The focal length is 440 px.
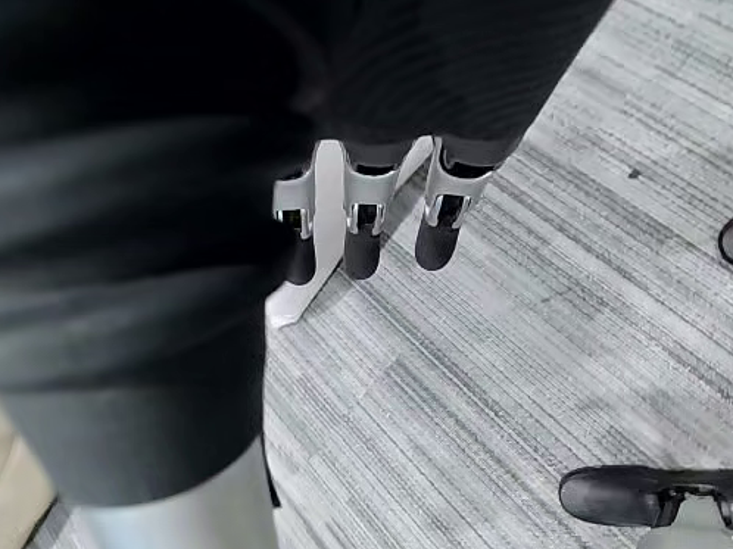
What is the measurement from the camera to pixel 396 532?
0.635 meters

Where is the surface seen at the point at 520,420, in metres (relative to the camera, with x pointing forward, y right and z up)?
(0.587, 0.201, -0.192)

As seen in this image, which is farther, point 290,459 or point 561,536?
point 290,459

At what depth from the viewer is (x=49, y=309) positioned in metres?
0.045

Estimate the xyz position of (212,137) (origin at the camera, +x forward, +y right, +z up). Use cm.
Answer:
(4.9, -1.7, 1.5)

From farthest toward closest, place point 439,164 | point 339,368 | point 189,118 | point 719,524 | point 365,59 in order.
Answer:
point 339,368 → point 719,524 → point 439,164 → point 365,59 → point 189,118

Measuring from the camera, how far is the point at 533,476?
22.61 inches

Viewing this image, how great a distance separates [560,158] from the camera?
0.607 metres

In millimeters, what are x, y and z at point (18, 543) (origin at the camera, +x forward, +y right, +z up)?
(931, -814, -630)

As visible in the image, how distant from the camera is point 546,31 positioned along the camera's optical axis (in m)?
0.074

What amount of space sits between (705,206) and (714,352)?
0.545 feet

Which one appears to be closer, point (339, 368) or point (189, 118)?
point (189, 118)

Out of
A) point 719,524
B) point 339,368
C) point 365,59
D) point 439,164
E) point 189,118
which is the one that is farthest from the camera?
point 339,368

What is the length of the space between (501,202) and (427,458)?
37.1cm

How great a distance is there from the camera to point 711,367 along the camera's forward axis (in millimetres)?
525

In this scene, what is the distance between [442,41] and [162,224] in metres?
0.050

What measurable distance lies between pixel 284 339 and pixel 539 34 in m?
0.698

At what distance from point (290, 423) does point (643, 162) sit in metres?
0.615

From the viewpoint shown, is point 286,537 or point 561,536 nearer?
point 561,536

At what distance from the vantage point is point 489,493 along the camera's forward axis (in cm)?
59.1

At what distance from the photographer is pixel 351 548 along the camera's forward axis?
0.662 meters

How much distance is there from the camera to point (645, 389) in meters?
0.545

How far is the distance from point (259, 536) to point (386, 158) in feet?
0.333
